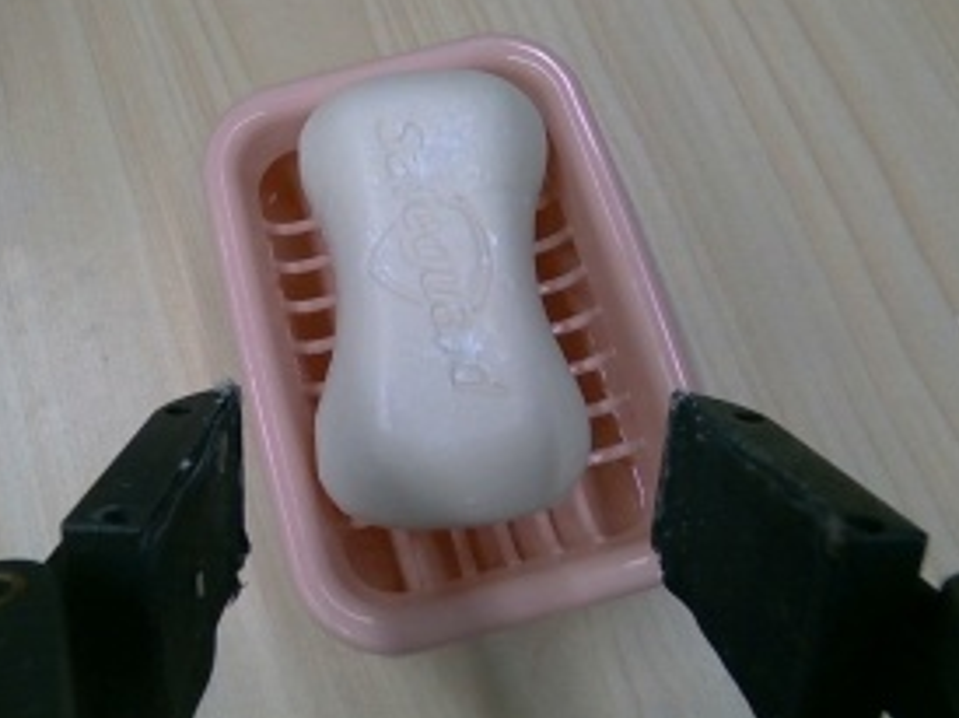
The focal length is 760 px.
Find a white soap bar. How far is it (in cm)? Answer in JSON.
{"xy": [453, 422], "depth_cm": 13.2}
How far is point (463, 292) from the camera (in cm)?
13.7
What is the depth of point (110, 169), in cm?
20.1
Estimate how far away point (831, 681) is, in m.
0.07
